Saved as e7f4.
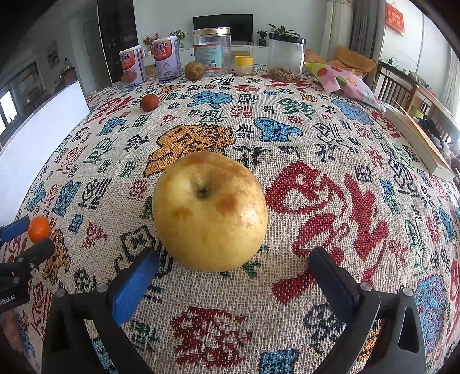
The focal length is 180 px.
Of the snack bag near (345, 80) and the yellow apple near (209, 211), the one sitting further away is the snack bag.
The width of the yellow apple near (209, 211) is 6 cm.
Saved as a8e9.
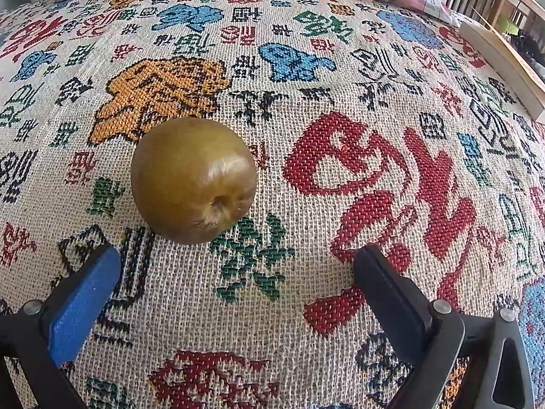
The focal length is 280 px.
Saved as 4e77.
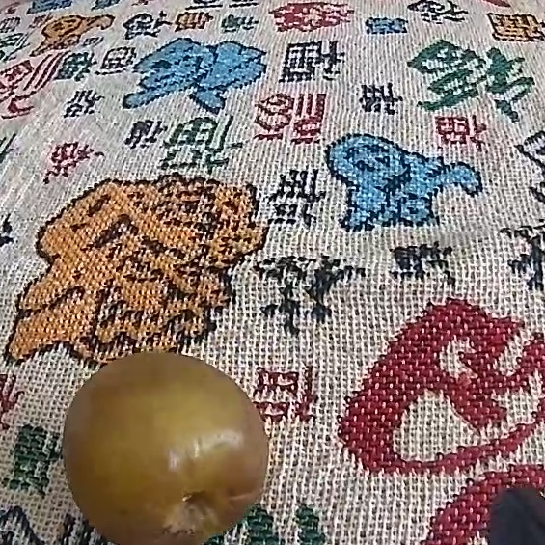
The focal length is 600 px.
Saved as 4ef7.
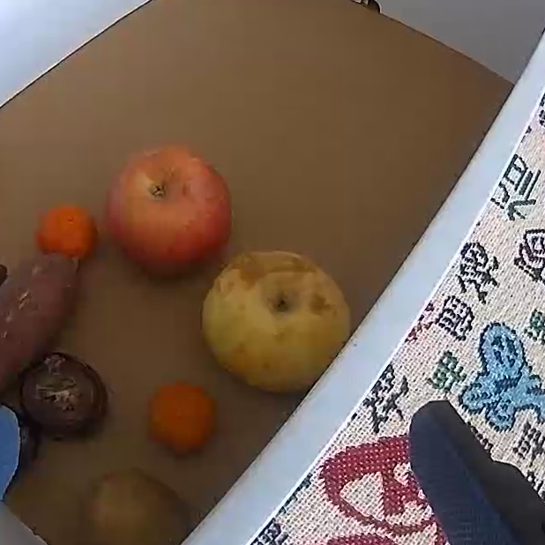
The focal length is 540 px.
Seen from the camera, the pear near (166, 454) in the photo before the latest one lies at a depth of 12 cm.
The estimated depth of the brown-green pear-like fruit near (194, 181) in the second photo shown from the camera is 9 cm.
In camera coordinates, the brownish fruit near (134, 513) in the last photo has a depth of 20 cm.
